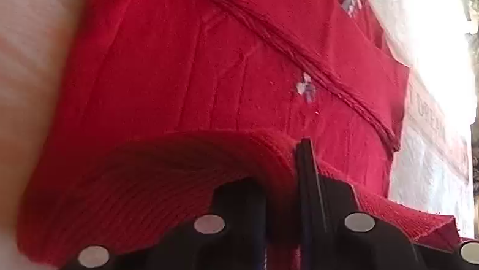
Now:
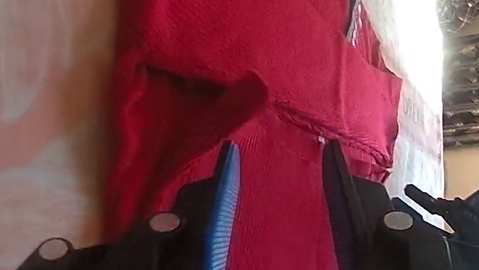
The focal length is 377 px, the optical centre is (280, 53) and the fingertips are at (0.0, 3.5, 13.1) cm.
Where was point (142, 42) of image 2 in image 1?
out of view
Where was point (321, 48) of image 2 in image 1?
out of view
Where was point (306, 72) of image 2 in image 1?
[290, 8]
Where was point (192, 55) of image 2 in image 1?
out of view
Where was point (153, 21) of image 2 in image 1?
out of view
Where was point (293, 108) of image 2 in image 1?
[273, 27]
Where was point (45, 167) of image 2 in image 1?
out of view
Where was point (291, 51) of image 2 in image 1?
out of view
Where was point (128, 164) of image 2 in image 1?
out of view
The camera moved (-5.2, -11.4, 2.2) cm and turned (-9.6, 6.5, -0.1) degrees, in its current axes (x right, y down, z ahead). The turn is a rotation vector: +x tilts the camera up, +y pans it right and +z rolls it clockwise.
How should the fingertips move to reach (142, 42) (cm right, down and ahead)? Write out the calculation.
Same point in image 1: out of view, so can't triangulate
Depth by eye ≈ 17.0 cm
Right of the camera ≈ -6.6 cm
Down from the camera ≈ -0.5 cm
Offset = (right, down, depth) - fingertips = (-6.6, -0.5, 17.0) - (0.0, 3.5, 13.1) = (-6.6, -4.0, 3.9) cm
Between the fingers? no
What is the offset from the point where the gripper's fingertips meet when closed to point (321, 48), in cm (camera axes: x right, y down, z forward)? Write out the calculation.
Same point in image 1: out of view, so can't triangulate
Depth by eye ≈ 34.4 cm
Right of the camera = (x - centre x) × depth / focal length = (321 - 280) × 34.4 / 377 = 3.7 cm
Down from the camera = (y - centre y) × depth / focal length = (48 - 53) × 34.4 / 377 = -0.5 cm
Offset = (right, down, depth) - fingertips = (3.7, -0.5, 34.4) - (0.0, 3.5, 13.1) = (3.7, -4.0, 21.3) cm
Between the fingers? no
